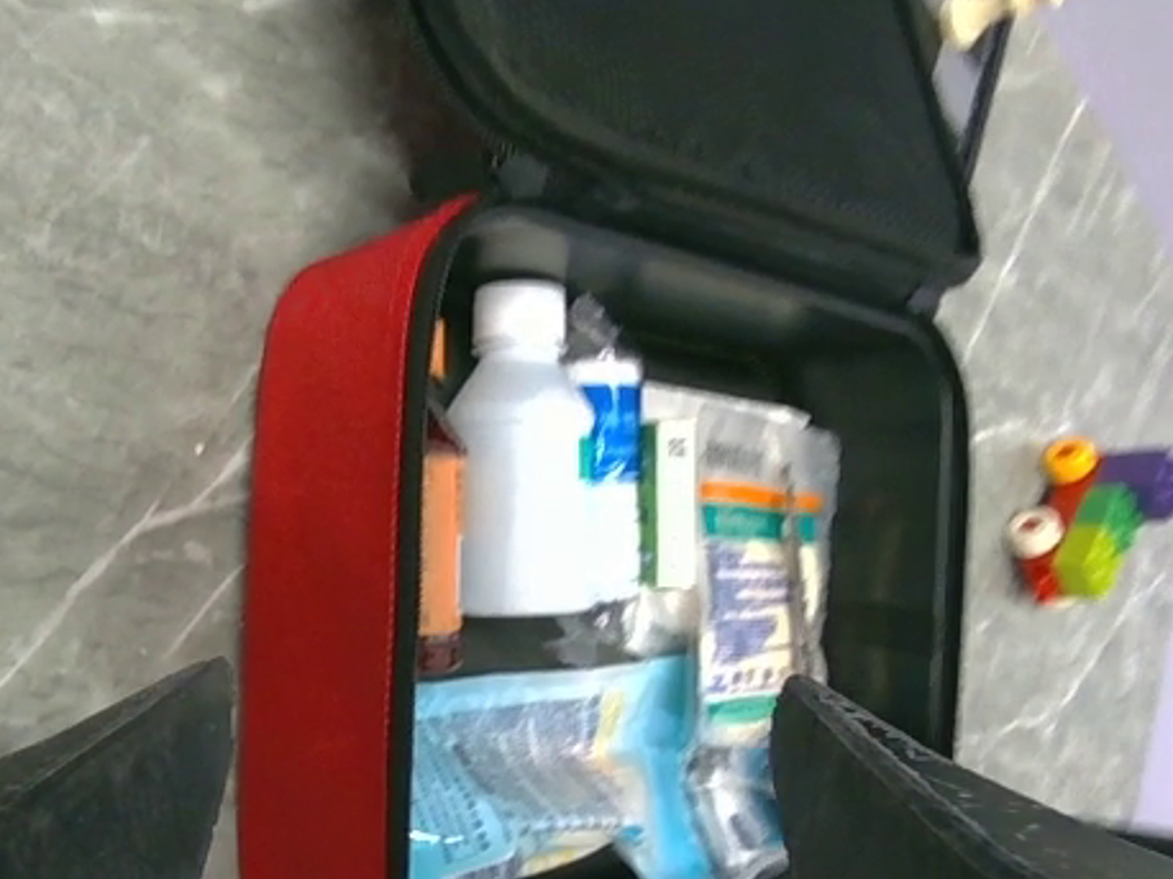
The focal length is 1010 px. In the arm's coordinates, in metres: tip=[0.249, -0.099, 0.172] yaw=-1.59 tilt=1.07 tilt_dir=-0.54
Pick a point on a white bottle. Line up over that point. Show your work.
White bottle: at (523, 421)
Spot straight below the gripper: (120, 624)
Offset right in the picture ≈ 0.096 m
Offset up in the picture ≈ 0.060 m
Picture right, in the arm's axes = (cos(yaw), sin(yaw)) = (cos(-1.59), sin(-1.59)) = (-0.019, -1.000)
Picture up, in the arm's axes = (-sin(yaw), cos(yaw)) = (1.000, -0.019)
Move = offset right · picture right + offset up · picture up = 0.096 · (-0.019, -1.000) + 0.060 · (1.000, -0.019) = (0.058, -0.097) m
Target = tip + move = (0.249, -0.099) + (0.058, -0.097) = (0.307, -0.196) m
Length of the move = √(0.058² + (-0.097)²) = 0.113 m
Lined up before moving (within 0.02 m)? 0.113 ≥ 0.02, so no
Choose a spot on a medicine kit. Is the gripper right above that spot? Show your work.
Medicine kit: at (728, 165)
Spot straight below the gripper: (120, 624)
Offset right in the picture ≈ 0.131 m
Offset up in the picture ≈ 0.131 m
Picture right, in the arm's axes = (cos(yaw), sin(yaw)) = (cos(-1.59), sin(-1.59)) = (-0.019, -1.000)
Picture up, in the arm's axes = (-sin(yaw), cos(yaw)) = (1.000, -0.019)
Move = offset right · picture right + offset up · picture up = 0.131 · (-0.019, -1.000) + 0.131 · (1.000, -0.019) = (0.129, -0.133) m
Target = tip + move = (0.249, -0.099) + (0.129, -0.133) = (0.378, -0.232) m
Length of the move = √(0.129² + (-0.133)²) = 0.185 m
Lined up (within 0.02 m)? 0.185 ≥ 0.02, so no
